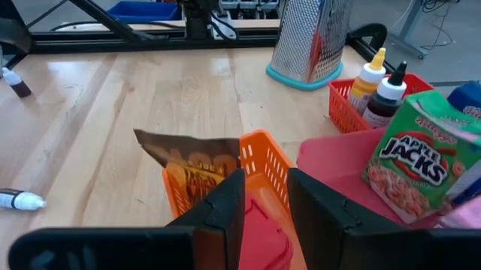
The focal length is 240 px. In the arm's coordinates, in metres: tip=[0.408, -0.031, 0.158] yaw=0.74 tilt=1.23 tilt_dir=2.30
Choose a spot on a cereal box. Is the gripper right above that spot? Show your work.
Cereal box: pixel (423, 169)
Going straight down, the gripper lands at: (257, 249)
Gap right in the picture ≈ 0.158 m
Gap up in the picture ≈ 0.079 m
Picture right, in the arm's axes = (cos(yaw), sin(yaw)) = (cos(0.74), sin(0.74)) = (0.738, 0.674)
Picture up, in the arm's axes = (-sin(yaw), cos(yaw)) = (-0.674, 0.738)
Move = gap right × picture right + gap up × picture up = 0.158 × (0.738, 0.674) + 0.079 × (-0.674, 0.738) = (0.063, 0.165) m
Goal = tip + move = (0.408, -0.031) + (0.063, 0.165) = (0.471, 0.134) m
Distance to move = √(0.063² + 0.165²) = 0.177 m
Lined up (within 0.02 m)? 0.177 ≥ 0.02, so no
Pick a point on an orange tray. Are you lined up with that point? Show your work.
Orange tray: pixel (266, 163)
Going straight down, the gripper lands at: (257, 249)
Gap right in the picture ≈ 0.018 m
Gap up in the picture ≈ 0.115 m
Picture right, in the arm's axes = (cos(yaw), sin(yaw)) = (cos(0.74), sin(0.74)) = (0.738, 0.674)
Picture up, in the arm's axes = (-sin(yaw), cos(yaw)) = (-0.674, 0.738)
Move = gap right × picture right + gap up × picture up = 0.018 × (0.738, 0.674) + 0.115 × (-0.674, 0.738) = (-0.064, 0.097) m
Goal = tip + move = (0.408, -0.031) + (-0.064, 0.097) = (0.344, 0.066) m
Distance to move = √((-0.064)² + 0.097²) = 0.116 m
Lined up (within 0.02 m)? 0.116 ≥ 0.02, so no
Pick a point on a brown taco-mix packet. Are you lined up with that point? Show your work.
Brown taco-mix packet: pixel (199, 161)
Going straight down, the gripper lands at: (257, 249)
Gap right in the picture ≈ -0.041 m
Gap up in the picture ≈ 0.052 m
Picture right, in the arm's axes = (cos(yaw), sin(yaw)) = (cos(0.74), sin(0.74)) = (0.738, 0.674)
Picture up, in the arm's axes = (-sin(yaw), cos(yaw)) = (-0.674, 0.738)
Move = gap right × picture right + gap up × picture up = -0.041 × (0.738, 0.674) + 0.052 × (-0.674, 0.738) = (-0.065, 0.011) m
Goal = tip + move = (0.408, -0.031) + (-0.065, 0.011) = (0.343, -0.020) m
Distance to move = √((-0.065)² + 0.011²) = 0.066 m
Lined up (within 0.02 m)? 0.066 ≥ 0.02, so no
